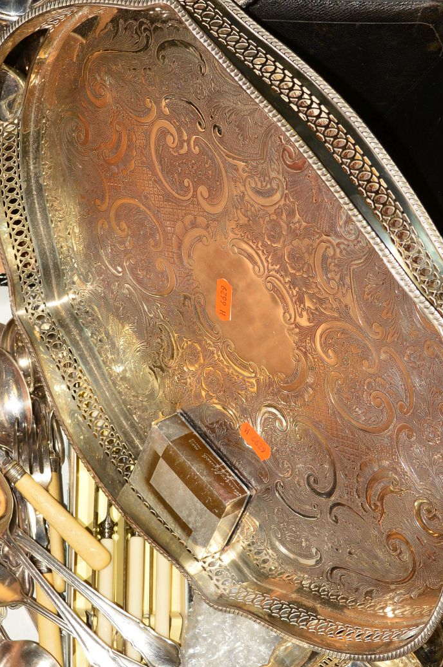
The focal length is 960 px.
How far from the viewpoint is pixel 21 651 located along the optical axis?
2.61 ft

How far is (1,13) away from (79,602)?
0.53 meters

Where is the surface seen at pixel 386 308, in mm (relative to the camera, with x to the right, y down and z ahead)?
(82, -12, 485)

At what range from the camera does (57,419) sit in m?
0.79

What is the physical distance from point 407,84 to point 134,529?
49 cm

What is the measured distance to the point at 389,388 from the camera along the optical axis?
1.71 ft

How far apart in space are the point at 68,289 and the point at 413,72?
387 mm

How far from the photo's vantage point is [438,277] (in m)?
0.42

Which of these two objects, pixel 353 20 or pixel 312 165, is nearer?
pixel 312 165

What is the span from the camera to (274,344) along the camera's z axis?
1.98ft

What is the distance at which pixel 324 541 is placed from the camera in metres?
0.62

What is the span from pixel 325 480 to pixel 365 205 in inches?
9.2

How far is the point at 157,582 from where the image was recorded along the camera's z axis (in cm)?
87

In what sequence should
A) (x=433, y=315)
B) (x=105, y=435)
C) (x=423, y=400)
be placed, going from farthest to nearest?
(x=105, y=435), (x=423, y=400), (x=433, y=315)

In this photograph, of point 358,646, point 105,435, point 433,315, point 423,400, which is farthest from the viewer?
point 105,435

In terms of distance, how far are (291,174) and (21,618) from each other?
526mm

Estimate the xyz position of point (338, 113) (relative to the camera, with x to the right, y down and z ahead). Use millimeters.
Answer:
(53, -99, 437)

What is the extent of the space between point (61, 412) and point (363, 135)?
0.43 metres

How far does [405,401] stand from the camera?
1.68ft

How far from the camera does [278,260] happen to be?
1.84ft

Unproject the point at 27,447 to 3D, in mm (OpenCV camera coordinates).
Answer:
(-176, 103, 859)

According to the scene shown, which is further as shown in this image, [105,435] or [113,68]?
[105,435]

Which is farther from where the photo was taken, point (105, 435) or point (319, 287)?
point (105, 435)
